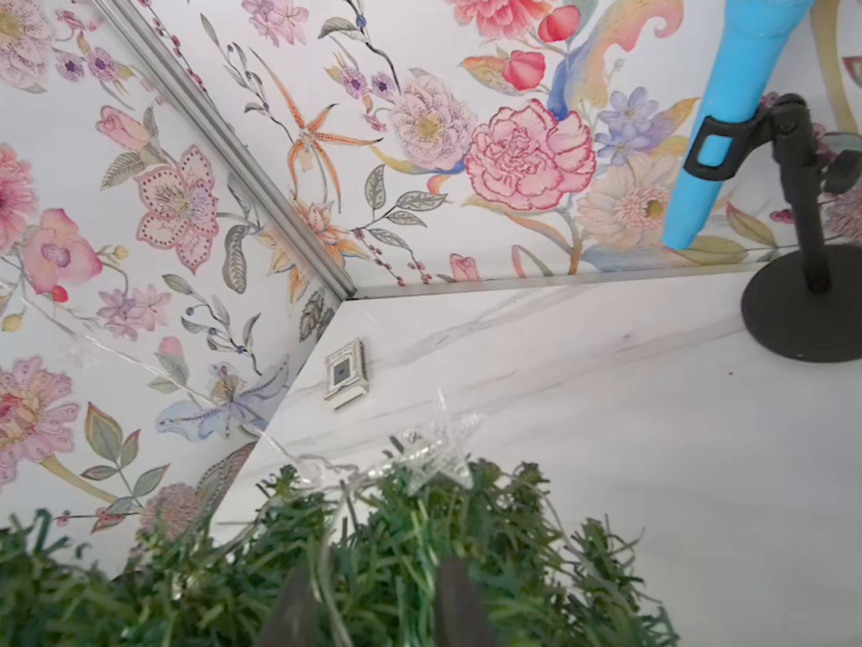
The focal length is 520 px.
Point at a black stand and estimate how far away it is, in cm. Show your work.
Position in the image: (832, 300)
Endpoints: (757, 112), (851, 359)
Apparent size = √((851 − 757)² + (359 − 112)²) = 264 px
True size ≈ 19.9 cm
Depth = focal length × true size ÷ apparent size = 520 × 19.9 ÷ 264 = 39.2 cm
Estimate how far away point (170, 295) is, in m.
0.791
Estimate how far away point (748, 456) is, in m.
0.403
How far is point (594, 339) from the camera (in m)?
0.560
